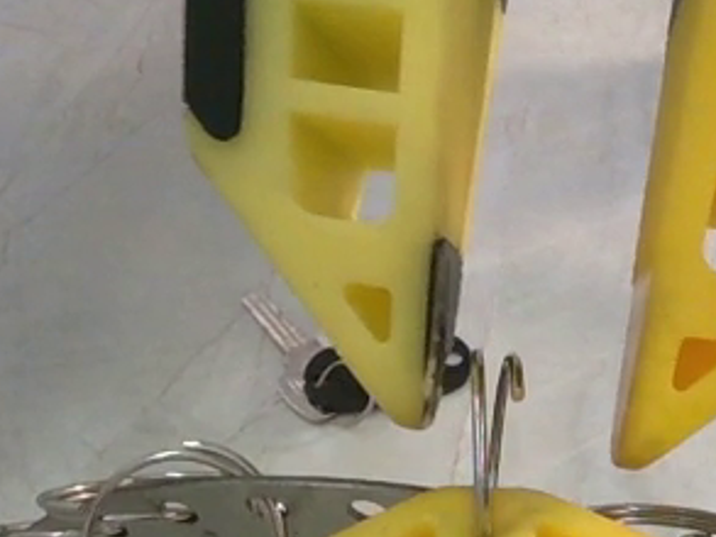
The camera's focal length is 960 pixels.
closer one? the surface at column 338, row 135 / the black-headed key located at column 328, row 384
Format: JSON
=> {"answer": "surface at column 338, row 135"}
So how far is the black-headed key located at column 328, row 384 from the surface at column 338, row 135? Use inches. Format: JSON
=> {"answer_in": 7.1}
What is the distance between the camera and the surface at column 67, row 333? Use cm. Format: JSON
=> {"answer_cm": 29.2}
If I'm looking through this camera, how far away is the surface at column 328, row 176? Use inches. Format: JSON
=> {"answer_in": 4.0}
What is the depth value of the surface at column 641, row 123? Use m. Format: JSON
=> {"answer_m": 0.357}
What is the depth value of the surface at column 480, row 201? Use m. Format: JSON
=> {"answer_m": 0.327}
